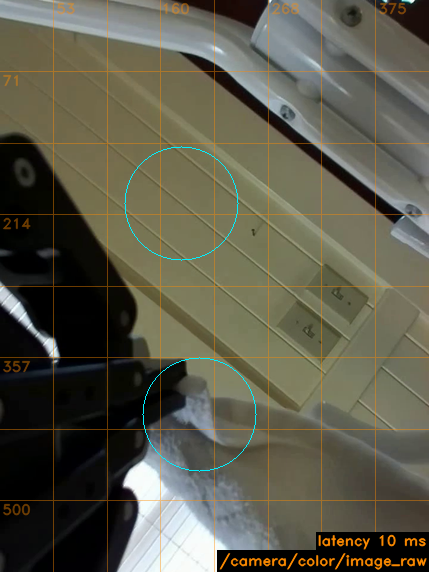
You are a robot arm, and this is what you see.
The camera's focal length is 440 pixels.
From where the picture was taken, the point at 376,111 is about 20.8 cm away.
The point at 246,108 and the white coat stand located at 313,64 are 80.4 cm apart.
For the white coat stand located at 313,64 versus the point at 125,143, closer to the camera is the white coat stand located at 313,64.
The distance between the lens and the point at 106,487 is 10.2 cm.
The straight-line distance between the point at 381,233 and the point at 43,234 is 93.7 cm.
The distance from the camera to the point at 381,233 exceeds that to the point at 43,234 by 84.6 cm.
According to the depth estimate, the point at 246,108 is 96.2 cm from the camera.
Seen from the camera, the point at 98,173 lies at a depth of 90.3 cm.
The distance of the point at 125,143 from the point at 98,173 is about 8.8 cm.
